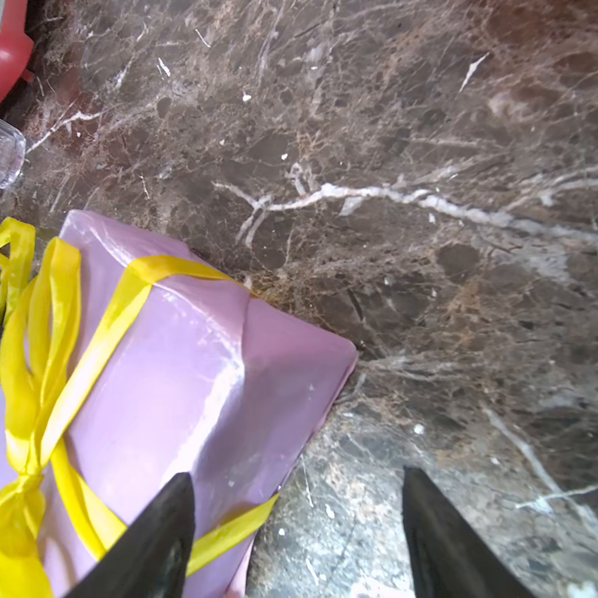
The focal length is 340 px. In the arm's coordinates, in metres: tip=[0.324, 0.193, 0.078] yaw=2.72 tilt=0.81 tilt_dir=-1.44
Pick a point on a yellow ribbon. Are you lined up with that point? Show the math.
Yellow ribbon: at (45, 397)
Spot straight below the gripper: (370, 443)
Error right in the image ≈ -0.101 m
Error up in the image ≈ 0.020 m
Image right, in the arm's axes = (cos(yaw), sin(yaw)) = (cos(2.72), sin(2.72)) = (-0.912, 0.409)
Image up, in the arm's axes = (-sin(yaw), cos(yaw)) = (-0.409, -0.912)
Move = error right × image right + error up × image up = -0.101 × (-0.912, 0.409) + 0.020 × (-0.409, -0.912) = (0.084, -0.060) m
New position = tip + move = (0.324, 0.193) + (0.084, -0.060) = (0.408, 0.133) m
Length of the move = √(0.084² + (-0.060)²) = 0.103 m
Lined up (within 0.02 m)? 0.103 ≥ 0.02, so no
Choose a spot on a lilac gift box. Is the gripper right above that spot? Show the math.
Lilac gift box: at (217, 387)
Spot straight below the gripper: (370, 443)
Error right in the image ≈ -0.021 m
Error up in the image ≈ 0.026 m
Image right, in the arm's axes = (cos(yaw), sin(yaw)) = (cos(2.72), sin(2.72)) = (-0.912, 0.409)
Image up, in the arm's axes = (-sin(yaw), cos(yaw)) = (-0.409, -0.912)
Move = error right × image right + error up × image up = -0.021 × (-0.912, 0.409) + 0.026 × (-0.409, -0.912) = (0.009, -0.032) m
New position = tip + move = (0.324, 0.193) + (0.009, -0.032) = (0.333, 0.161) m
Length of the move = √(0.009² + (-0.032)²) = 0.033 m
Lined up (within 0.02 m)? 0.033 ≥ 0.02, so no
